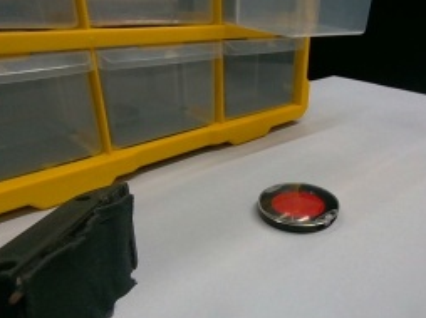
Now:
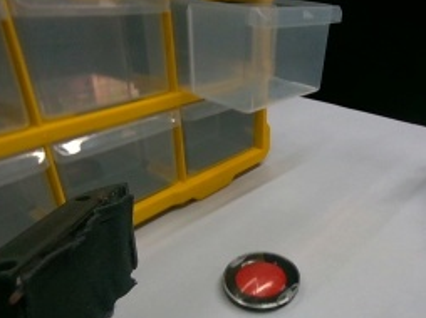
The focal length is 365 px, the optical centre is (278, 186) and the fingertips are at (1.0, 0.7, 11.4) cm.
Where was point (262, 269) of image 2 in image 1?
[300, 195]
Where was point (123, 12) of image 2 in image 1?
out of view
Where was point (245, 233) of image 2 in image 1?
[280, 172]
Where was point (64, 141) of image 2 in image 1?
[109, 49]
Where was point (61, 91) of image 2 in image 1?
out of view
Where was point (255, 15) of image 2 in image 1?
out of view
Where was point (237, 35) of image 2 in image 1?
out of view
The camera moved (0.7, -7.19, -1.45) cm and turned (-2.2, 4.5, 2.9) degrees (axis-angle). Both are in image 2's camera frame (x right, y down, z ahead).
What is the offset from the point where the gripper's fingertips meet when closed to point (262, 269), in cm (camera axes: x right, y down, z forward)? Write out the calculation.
Same point in image 1: (300, 195)
Lens distortion: small
Without the rotation = (300, 195) rotated by (2.2, -4.5, -2.9) degrees = (271, 181)
Parallax in y = 181 - 269 = -88 px
Pixels from centre = 181 - 186 = -5 px
Depth = (focal length * move down - pixels from centre * move ahead) / parallax = (365 * (-7.19) - (-5) * (-1.45)) / (-88) = (-2624.35 - 7.25) / (-88) = -2631.6 / (-88) = 29.9 cm
Right of the camera = (x - centre x) * depth / focal length = (262 - 278) * 29.9 / 365 = -1.3 cm
Down from the camera = (y - centre y) * depth / focal length = (269 - 186) * 29.9 / 365 = 6.8 cm
Offset = (right, down, depth) - fingertips = (-1.3, 6.8, 29.9) - (1.0, 0.7, 11.4) = (-2.3, 6.1, 18.5) cm
Would closing now pinch that exact spot? no
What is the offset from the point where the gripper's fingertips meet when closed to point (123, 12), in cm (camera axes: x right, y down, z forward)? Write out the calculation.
Same point in image 1: out of view, so can't triangulate
Depth by eye: about 27.4 cm
Right of the camera: about -11.8 cm
Down from the camera: about -13.2 cm
Offset = (right, down, depth) - fingertips = (-11.8, -13.2, 27.4) - (1.0, 0.7, 11.4) = (-12.8, -13.9, 16.0) cm
Would closing now pinch that exact spot? no
